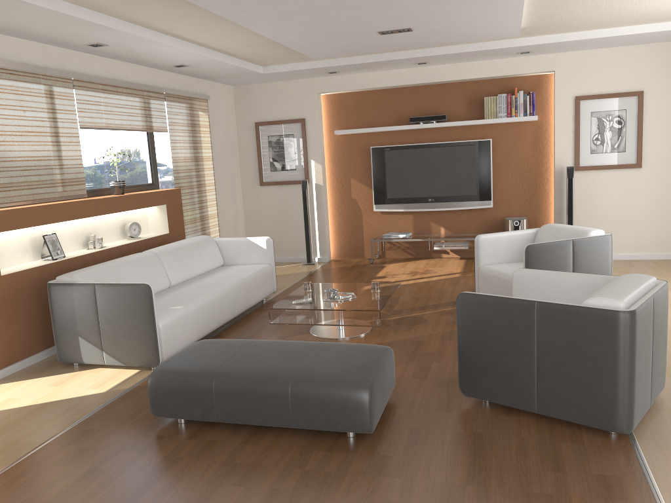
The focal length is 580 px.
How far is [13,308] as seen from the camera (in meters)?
4.35

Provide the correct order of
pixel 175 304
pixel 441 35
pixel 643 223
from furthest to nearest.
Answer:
pixel 643 223
pixel 441 35
pixel 175 304

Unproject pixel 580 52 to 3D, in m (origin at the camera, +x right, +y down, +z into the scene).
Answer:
(2.90, -2.35, 6.86)

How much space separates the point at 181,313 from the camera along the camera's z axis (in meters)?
4.38

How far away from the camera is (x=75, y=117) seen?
16.8 feet

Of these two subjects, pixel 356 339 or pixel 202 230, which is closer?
pixel 356 339

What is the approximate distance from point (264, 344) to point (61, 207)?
2.46 m

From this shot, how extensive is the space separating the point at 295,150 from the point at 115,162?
8.80 feet

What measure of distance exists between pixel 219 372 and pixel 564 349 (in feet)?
5.88

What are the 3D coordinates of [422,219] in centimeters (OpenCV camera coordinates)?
(120, -44, 796)

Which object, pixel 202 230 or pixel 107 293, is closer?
pixel 107 293

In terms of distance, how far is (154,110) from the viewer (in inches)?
247

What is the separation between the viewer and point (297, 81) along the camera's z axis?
787 cm

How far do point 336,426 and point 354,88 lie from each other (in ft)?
18.4

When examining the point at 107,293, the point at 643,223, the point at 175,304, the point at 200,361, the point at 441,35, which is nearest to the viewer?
the point at 200,361

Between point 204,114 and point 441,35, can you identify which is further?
point 204,114

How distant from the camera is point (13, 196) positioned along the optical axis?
14.7ft

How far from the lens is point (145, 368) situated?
4253 millimetres

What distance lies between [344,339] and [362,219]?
12.3 feet

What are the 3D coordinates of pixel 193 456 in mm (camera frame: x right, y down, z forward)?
(-714, 1031, 2925)

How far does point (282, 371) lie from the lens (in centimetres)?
307

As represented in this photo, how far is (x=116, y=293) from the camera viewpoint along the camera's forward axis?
409 centimetres

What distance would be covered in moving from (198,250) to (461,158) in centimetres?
369
